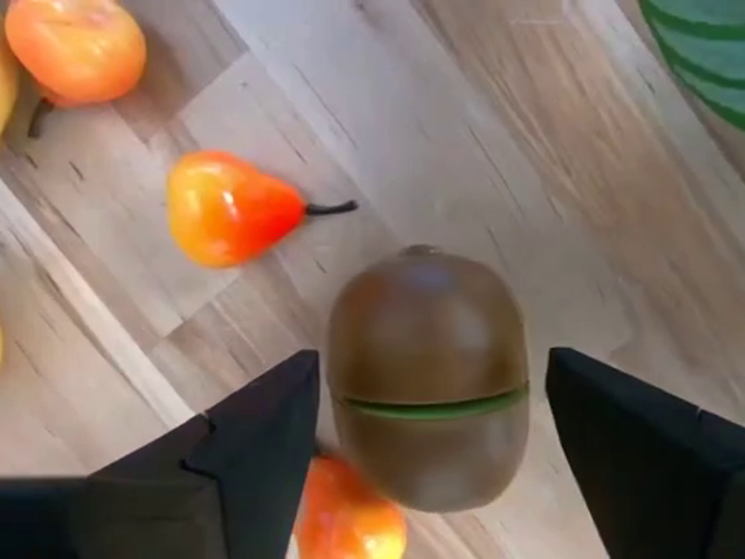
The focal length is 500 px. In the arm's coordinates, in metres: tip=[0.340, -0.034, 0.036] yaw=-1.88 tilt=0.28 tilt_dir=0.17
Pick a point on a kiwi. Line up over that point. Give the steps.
Kiwi: pixel (426, 373)
Going straight down, the gripper lands at: (443, 364)
Offset right in the image ≈ -0.004 m
Offset up in the image ≈ -0.002 m
Image right, in the arm's axes = (cos(yaw), sin(yaw)) = (cos(-1.88), sin(-1.88)) = (-0.304, -0.953)
Image up, in the arm's axes = (-sin(yaw), cos(yaw)) = (0.953, -0.304)
Move = offset right × image right + offset up × image up = -0.004 × (-0.304, -0.953) + (-0.002) × (0.953, -0.304) = (-0.001, 0.004) m
New position = tip + move = (0.340, -0.034) + (-0.001, 0.004) = (0.339, -0.030) m
Distance to move = √((-0.001)² + 0.004²) = 0.004 m
Lined up before the move (within 0.02 m)? 0.004 < 0.02, so yes
